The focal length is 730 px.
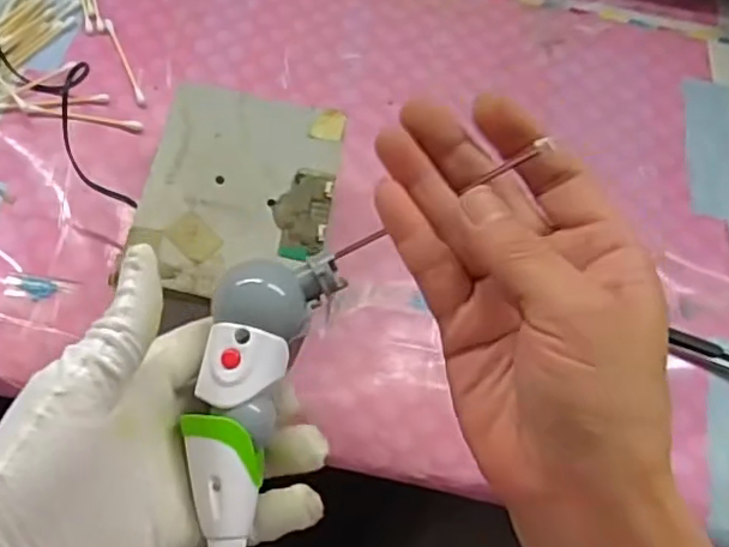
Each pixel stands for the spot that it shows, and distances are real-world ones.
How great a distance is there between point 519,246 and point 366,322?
15.5cm

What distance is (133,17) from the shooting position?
457mm

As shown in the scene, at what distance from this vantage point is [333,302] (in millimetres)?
402

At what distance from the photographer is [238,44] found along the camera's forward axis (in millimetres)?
466

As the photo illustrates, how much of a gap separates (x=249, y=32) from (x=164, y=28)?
5.5 centimetres

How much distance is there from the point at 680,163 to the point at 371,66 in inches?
7.68

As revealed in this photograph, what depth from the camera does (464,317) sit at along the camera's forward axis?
0.276 metres

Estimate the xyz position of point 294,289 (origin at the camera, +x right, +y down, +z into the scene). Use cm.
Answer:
(-2.9, 0.6, 28.5)

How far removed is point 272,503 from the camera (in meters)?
0.272

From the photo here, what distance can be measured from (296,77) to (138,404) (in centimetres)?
27.9

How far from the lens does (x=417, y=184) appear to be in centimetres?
28.1

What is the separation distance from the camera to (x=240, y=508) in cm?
25.9

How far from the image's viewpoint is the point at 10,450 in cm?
20.1

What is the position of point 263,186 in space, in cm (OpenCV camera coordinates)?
(-5.2, -4.3, 35.8)

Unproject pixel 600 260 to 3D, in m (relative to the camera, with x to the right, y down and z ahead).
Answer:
(0.073, -0.004, 0.266)

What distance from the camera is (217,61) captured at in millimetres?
457

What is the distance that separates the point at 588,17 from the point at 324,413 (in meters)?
0.343
